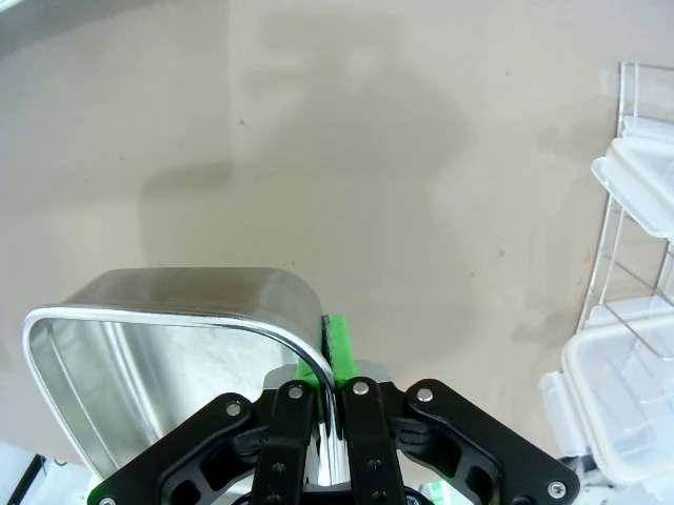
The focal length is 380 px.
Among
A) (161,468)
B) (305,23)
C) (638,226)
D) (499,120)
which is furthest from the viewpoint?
(638,226)

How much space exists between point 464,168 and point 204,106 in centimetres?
16.0

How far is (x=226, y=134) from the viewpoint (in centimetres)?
20.8

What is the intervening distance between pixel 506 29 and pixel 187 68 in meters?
0.19

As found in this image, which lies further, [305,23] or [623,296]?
[623,296]

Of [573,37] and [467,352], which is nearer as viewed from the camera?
[573,37]

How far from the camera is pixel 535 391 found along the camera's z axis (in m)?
0.29

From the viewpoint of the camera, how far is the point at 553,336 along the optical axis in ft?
0.90

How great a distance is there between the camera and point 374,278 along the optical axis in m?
0.25

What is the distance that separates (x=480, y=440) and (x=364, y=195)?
166 millimetres

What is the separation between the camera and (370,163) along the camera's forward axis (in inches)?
8.61

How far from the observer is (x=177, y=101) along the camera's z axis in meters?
0.20

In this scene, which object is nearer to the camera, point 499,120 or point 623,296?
point 499,120

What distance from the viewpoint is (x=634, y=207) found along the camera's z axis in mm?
147

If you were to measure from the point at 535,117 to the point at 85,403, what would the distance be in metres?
0.30

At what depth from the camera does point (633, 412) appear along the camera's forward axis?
0.20m

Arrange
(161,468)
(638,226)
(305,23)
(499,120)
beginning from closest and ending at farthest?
1. (161,468)
2. (305,23)
3. (499,120)
4. (638,226)

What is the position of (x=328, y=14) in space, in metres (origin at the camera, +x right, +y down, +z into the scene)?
(-0.008, -0.139, 0.185)

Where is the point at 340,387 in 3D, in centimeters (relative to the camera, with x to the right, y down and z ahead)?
(0.0, 3.8, 11.0)

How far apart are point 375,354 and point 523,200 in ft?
0.49

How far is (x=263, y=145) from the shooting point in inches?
8.33

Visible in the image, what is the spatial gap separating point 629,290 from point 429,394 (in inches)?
10.88

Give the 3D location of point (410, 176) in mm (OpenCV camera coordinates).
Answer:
(41, -50, 223)
